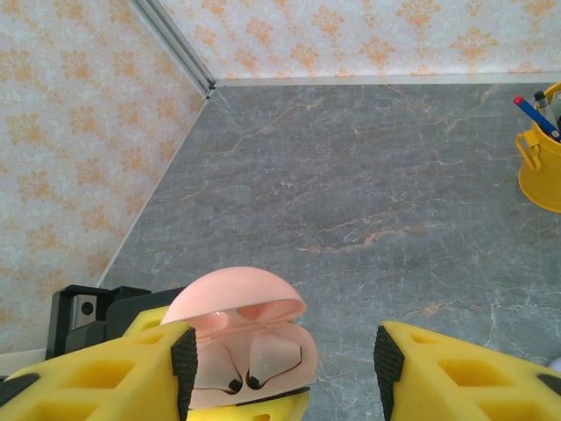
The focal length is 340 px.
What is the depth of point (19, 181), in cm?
56.1
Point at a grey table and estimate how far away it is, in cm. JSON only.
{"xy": [368, 175], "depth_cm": 50.3}
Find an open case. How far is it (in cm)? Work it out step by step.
Location: (289, 373)
Opposite edges: (220, 269), (257, 399)
Span in pixels = √((257 − 220)² + (399 − 269)²) = 135 px
Real span ≈ 4.2 cm
Distance = focal length × real span ÷ span in pixels = 340 × 4.2 ÷ 135 = 10.6 cm
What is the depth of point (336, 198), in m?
0.506
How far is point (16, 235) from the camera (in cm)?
56.9
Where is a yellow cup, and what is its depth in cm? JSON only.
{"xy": [539, 167], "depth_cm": 33.5}
